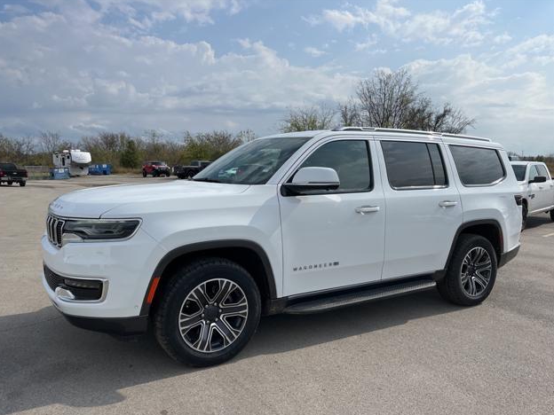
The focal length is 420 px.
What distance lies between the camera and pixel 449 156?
4770 mm

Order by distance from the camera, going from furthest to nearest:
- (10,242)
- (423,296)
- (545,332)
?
(10,242)
(423,296)
(545,332)

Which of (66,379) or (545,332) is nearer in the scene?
(66,379)

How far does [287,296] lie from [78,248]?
168 cm

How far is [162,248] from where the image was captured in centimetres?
306

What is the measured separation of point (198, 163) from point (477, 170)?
127 ft

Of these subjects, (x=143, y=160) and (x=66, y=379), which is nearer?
(x=66, y=379)

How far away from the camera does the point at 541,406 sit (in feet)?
9.50

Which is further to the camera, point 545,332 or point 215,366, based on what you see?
point 545,332

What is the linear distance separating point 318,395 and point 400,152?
2.56 metres

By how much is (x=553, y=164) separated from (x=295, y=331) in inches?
2108

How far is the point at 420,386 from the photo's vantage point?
10.3 ft

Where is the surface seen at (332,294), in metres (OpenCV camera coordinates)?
(0.51, 0.80, 3.88)

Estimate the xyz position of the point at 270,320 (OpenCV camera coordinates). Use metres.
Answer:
(-0.07, 1.19, 4.46)

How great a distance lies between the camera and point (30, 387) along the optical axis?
3.08m

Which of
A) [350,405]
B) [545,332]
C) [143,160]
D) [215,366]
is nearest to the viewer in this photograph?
[350,405]

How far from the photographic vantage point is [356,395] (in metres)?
3.01

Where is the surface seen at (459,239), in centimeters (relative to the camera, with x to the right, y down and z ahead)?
(205, 36, 477)

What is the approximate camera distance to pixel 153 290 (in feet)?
10.1

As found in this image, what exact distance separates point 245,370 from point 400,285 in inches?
71.9

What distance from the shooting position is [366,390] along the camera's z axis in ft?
10.1

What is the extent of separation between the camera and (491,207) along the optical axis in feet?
16.1

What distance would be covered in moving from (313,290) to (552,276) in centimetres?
456
